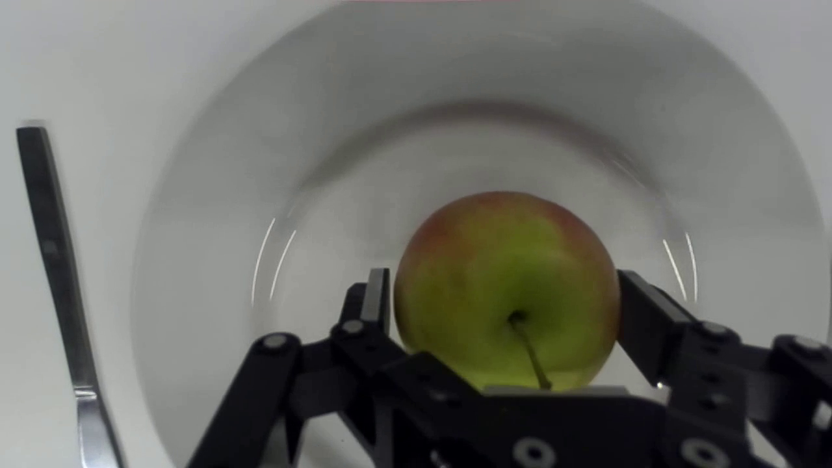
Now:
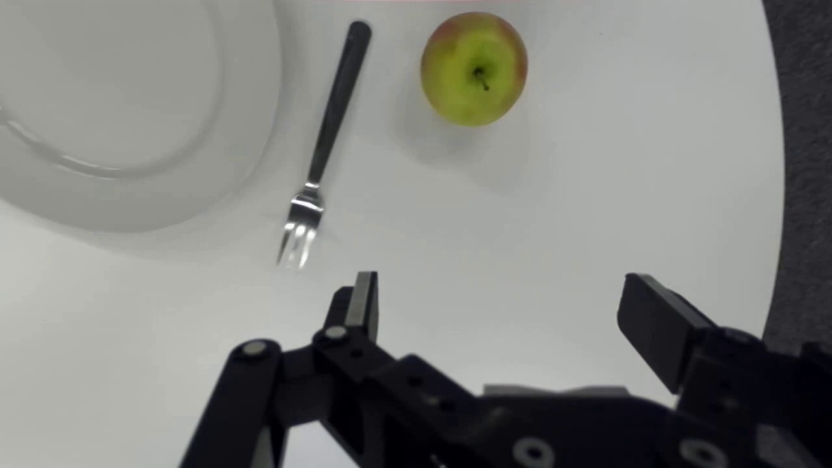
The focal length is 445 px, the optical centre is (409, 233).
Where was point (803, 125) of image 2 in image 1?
out of view
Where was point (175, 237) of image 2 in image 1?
out of view
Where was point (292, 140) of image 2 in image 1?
hidden
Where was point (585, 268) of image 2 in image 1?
out of view
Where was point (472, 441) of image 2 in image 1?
on the gripper
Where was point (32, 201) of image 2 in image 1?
out of view
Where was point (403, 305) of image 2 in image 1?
out of view
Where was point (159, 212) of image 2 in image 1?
out of view
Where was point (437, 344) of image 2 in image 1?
out of view
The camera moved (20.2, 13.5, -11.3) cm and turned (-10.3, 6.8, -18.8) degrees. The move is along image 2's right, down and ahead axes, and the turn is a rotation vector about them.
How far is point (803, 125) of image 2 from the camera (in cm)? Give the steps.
Same point in image 1: out of view, so can't triangulate
Estimated depth ≈ 112.6 cm
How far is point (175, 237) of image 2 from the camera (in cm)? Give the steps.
Same point in image 1: out of view, so can't triangulate
Estimated depth ≈ 36.1 cm
